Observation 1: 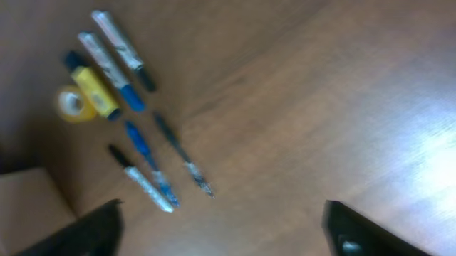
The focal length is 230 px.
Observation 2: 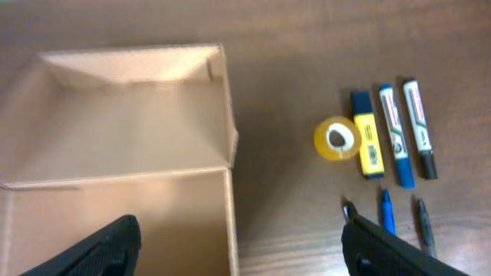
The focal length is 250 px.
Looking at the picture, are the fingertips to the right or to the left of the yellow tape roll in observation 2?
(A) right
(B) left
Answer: (B)
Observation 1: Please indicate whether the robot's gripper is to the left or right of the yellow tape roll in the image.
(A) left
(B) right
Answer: (B)
